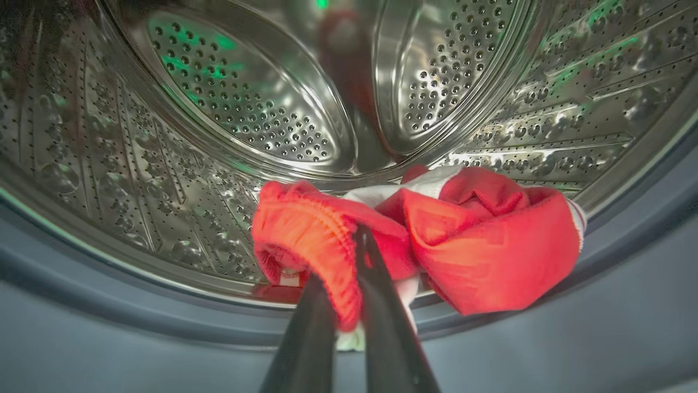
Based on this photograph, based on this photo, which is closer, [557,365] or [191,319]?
[557,365]

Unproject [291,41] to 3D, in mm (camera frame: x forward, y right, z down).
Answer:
(315, -70, -179)

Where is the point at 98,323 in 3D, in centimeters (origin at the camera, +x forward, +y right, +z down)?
(12.9, -12.9, 6.8)

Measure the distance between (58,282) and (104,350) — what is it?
4.0cm

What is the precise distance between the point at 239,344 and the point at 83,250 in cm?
10.7

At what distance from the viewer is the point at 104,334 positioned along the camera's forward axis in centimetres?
12.9

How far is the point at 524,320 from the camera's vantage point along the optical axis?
14.4cm

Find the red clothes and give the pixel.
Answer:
(480, 245)

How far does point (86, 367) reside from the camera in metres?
0.116

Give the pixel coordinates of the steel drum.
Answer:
(245, 98)

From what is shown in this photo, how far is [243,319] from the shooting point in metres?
0.181

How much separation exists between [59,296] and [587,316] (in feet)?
0.834

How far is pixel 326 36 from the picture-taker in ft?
1.021

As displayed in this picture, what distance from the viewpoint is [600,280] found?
12.3cm

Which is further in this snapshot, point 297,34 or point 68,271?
point 297,34

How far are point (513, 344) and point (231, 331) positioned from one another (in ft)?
0.565

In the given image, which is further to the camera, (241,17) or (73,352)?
(241,17)

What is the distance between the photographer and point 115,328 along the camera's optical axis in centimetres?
13.5

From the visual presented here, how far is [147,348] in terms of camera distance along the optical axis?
0.141 metres
